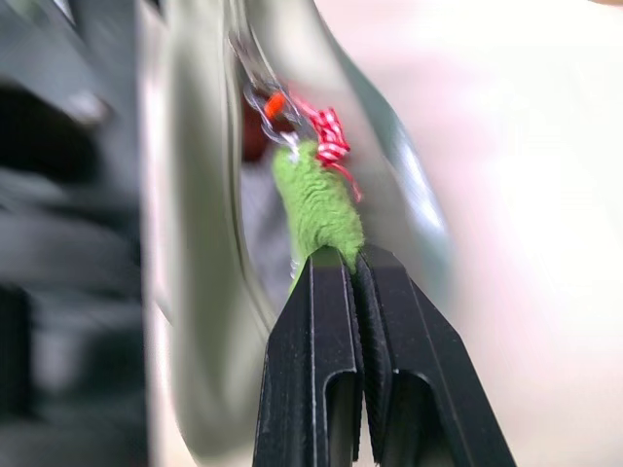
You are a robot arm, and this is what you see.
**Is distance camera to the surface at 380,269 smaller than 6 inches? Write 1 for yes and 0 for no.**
1

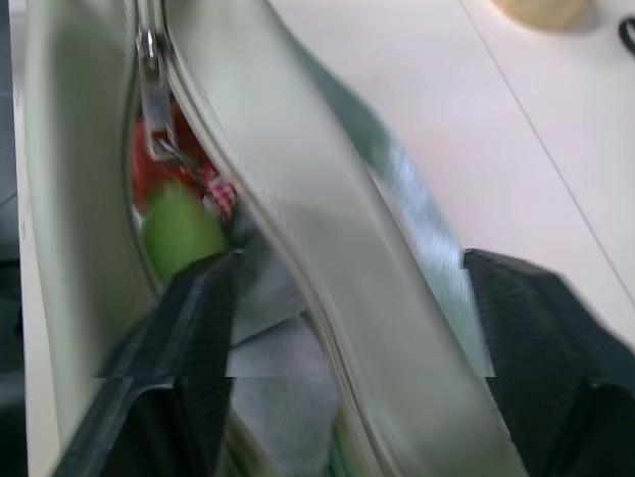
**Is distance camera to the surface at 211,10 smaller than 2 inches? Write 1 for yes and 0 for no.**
0

